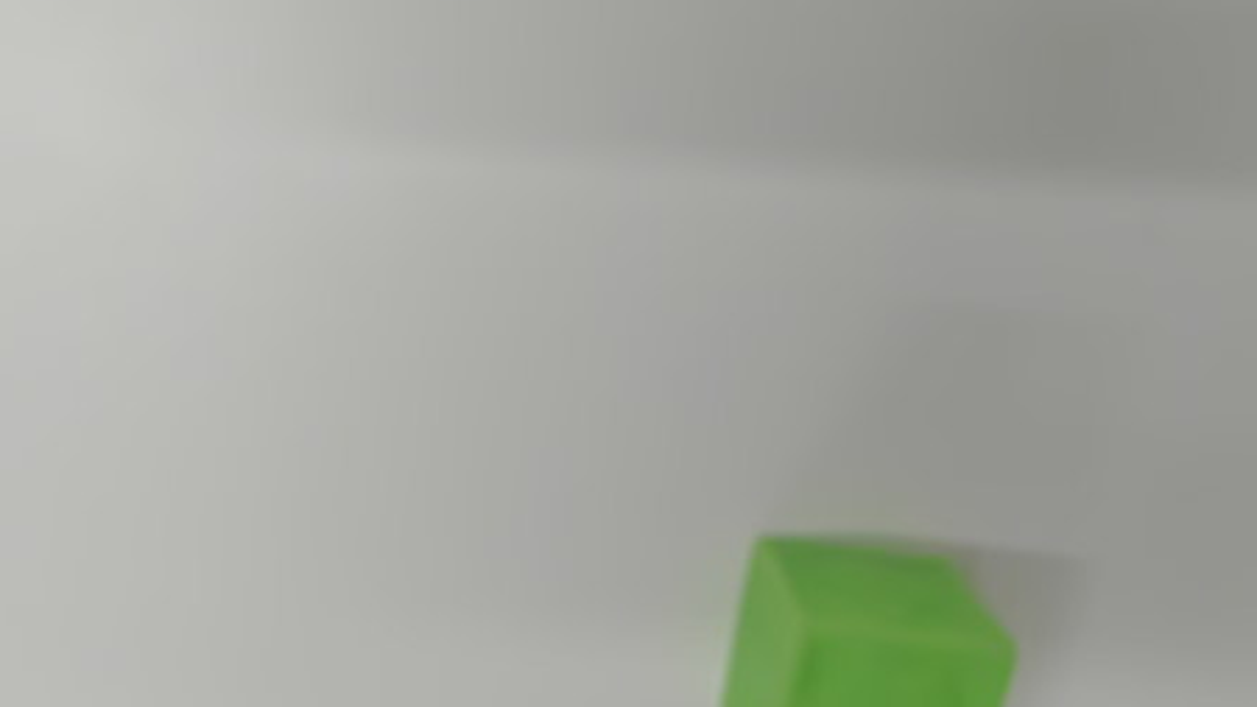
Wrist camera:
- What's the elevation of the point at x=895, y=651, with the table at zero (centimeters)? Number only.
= 5.0
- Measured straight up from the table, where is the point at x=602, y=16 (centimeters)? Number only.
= 0.0
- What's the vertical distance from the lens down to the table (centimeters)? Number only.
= 36.4
